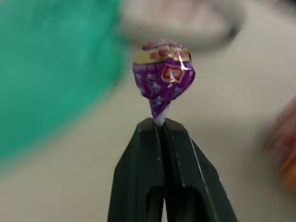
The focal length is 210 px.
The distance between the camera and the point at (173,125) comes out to 8.5 centimetres.
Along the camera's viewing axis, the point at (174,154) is 6.8 centimetres out.
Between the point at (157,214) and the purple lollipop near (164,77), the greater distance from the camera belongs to the purple lollipop near (164,77).
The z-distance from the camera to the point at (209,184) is 6.0 centimetres.
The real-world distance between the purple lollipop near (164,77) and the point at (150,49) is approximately 1.6 centimetres.
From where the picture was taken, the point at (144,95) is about 9.0 centimetres away.
